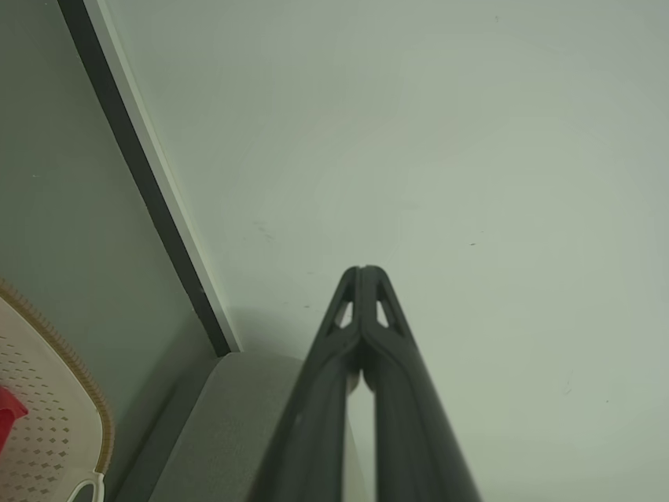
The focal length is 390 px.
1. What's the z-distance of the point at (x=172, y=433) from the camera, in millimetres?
682 mm
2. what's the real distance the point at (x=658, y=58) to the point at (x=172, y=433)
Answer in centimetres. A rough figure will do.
97 cm
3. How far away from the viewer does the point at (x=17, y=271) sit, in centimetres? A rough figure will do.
51 cm
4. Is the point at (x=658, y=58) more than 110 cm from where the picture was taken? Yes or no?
no
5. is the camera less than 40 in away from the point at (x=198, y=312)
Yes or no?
yes
